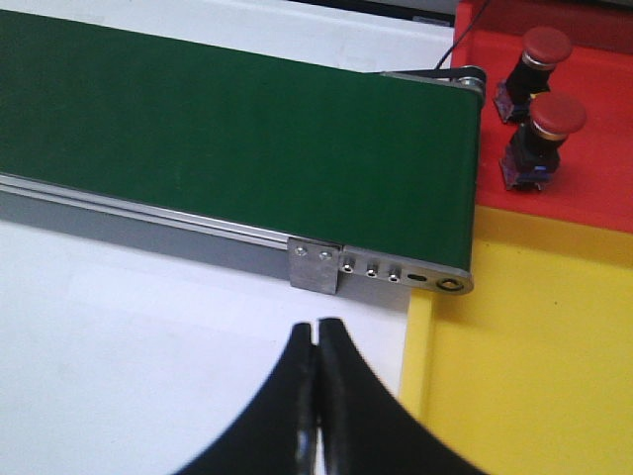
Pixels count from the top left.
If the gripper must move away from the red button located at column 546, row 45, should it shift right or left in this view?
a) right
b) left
b) left
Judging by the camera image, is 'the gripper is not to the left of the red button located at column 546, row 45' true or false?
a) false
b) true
a) false
